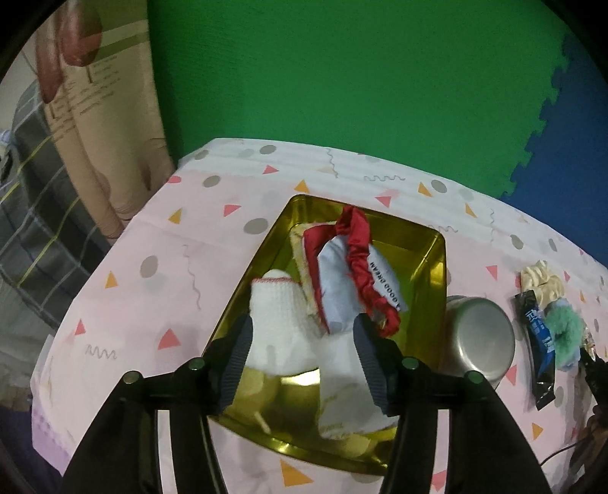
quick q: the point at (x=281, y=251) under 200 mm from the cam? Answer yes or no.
No.
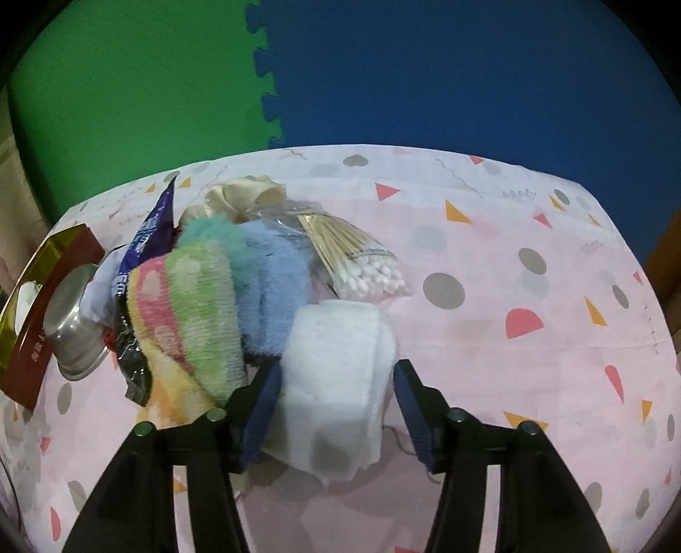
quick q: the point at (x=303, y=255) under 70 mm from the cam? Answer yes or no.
No.
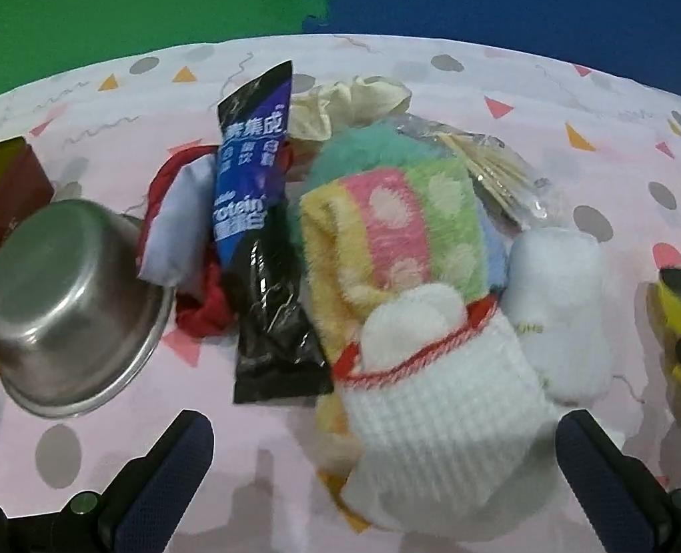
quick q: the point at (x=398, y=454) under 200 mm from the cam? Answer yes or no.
Yes.
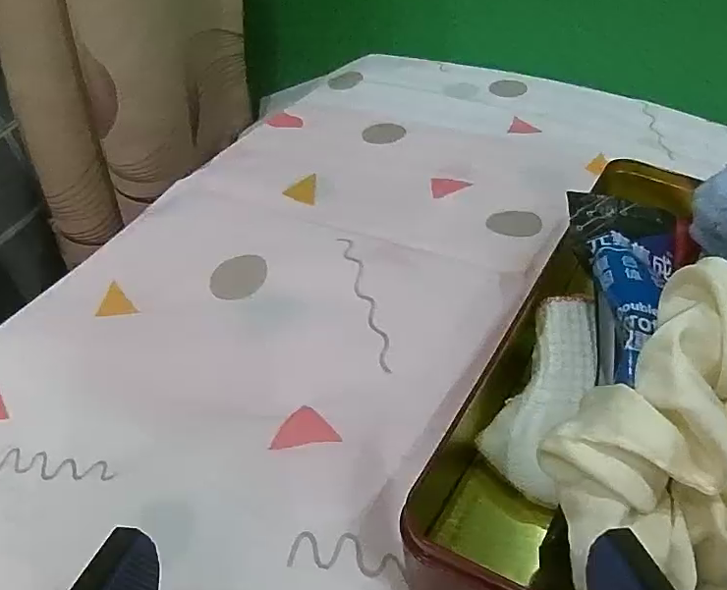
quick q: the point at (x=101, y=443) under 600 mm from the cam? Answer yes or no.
Yes.
